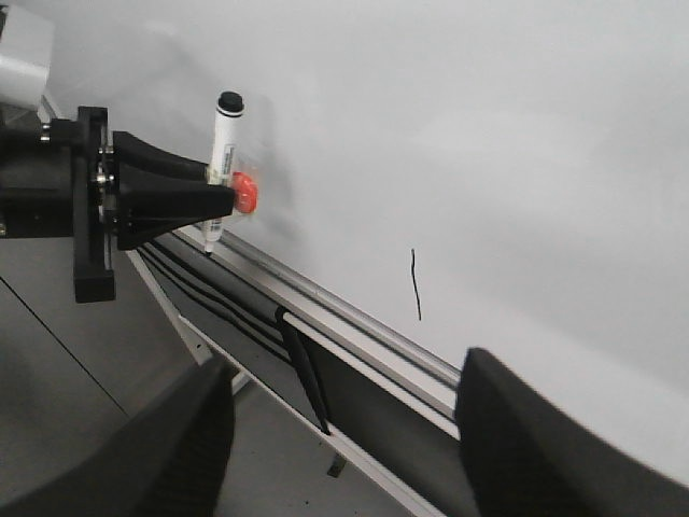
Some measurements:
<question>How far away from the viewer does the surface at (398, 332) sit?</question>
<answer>about 0.410 meters</answer>
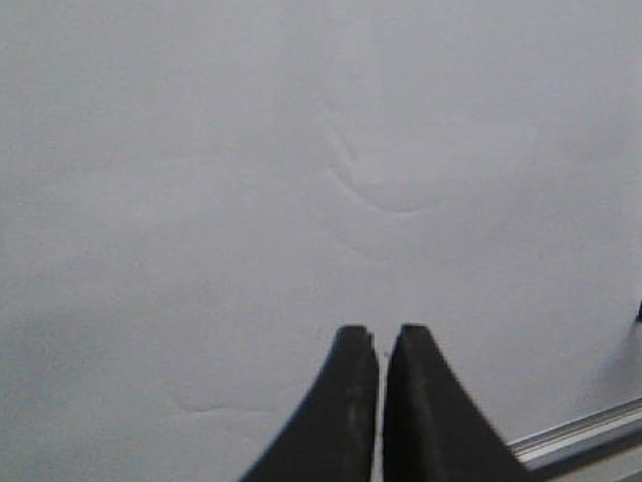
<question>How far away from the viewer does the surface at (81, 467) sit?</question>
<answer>about 0.262 meters</answer>
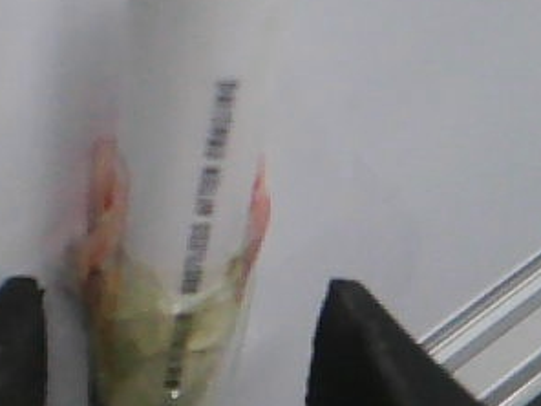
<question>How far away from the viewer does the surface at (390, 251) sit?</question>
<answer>about 0.204 meters</answer>
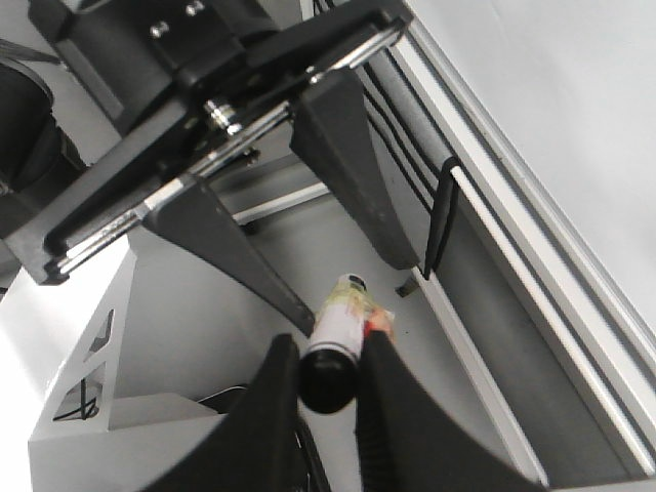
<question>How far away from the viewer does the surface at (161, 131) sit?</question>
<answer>about 0.151 meters</answer>
